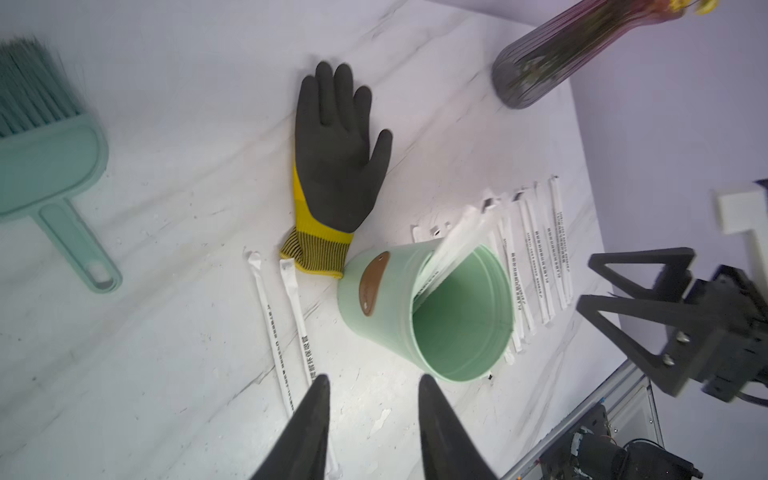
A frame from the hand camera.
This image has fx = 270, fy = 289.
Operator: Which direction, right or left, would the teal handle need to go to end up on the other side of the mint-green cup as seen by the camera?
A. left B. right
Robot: B.
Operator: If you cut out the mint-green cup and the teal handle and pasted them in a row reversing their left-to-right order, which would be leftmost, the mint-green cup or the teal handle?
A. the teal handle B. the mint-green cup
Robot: B.
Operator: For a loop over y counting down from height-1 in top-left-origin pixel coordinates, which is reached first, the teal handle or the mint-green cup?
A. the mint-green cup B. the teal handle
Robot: A.
